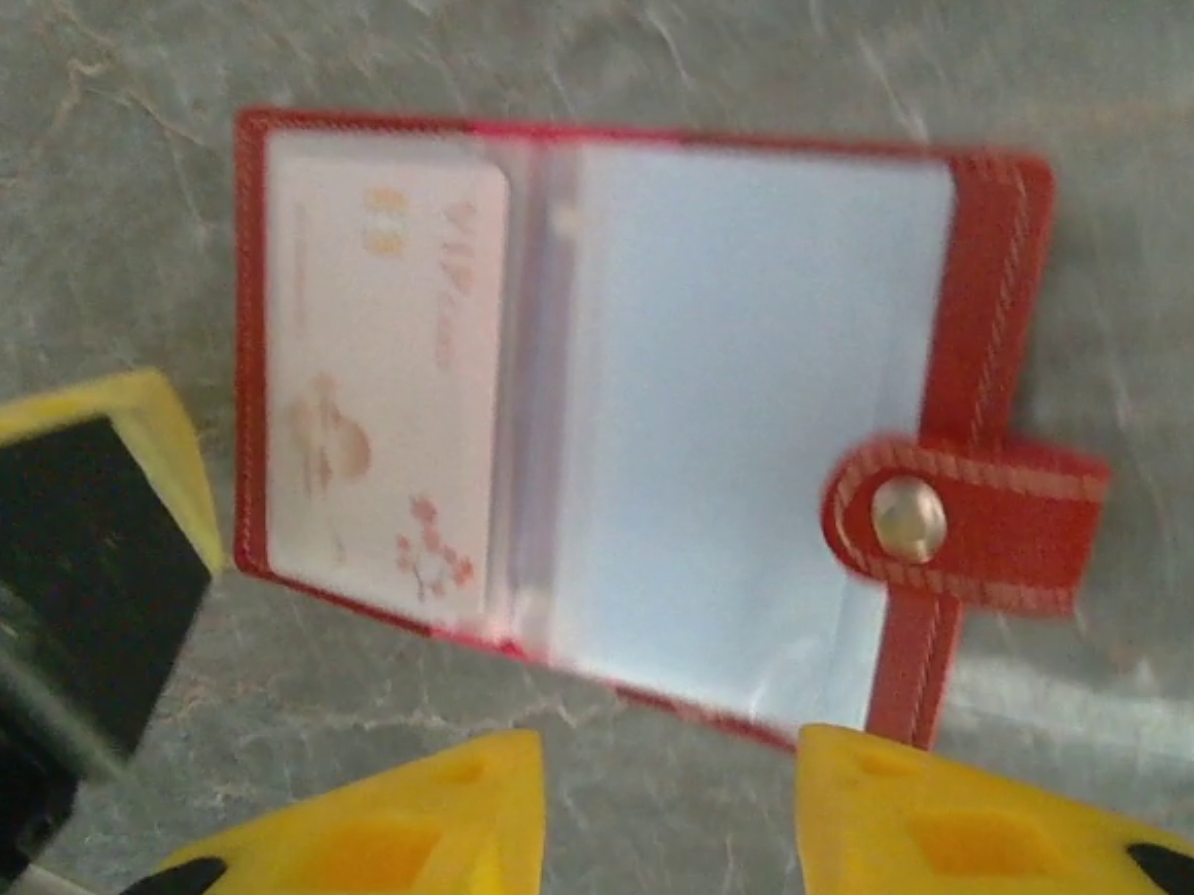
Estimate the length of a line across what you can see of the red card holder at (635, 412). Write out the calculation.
Actual size ~ 10.3 cm
Opposite edges: (648, 700), (682, 133)
Apparent size = sqrt((682 - 648)**2 + (700 - 133)**2) = 568 px
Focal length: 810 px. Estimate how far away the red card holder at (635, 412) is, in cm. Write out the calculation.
Distance from the camera = focal length * actual size / apparent size = 810 * 10.3 / 568 = 14.7 cm
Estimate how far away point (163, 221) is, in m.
0.189
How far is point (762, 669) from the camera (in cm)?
14.2
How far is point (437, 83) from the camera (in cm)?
15.3
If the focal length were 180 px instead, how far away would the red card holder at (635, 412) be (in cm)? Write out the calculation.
Distance from the camera = focal length * actual size / apparent size = 180 * 10.3 / 568 = 3.3 cm
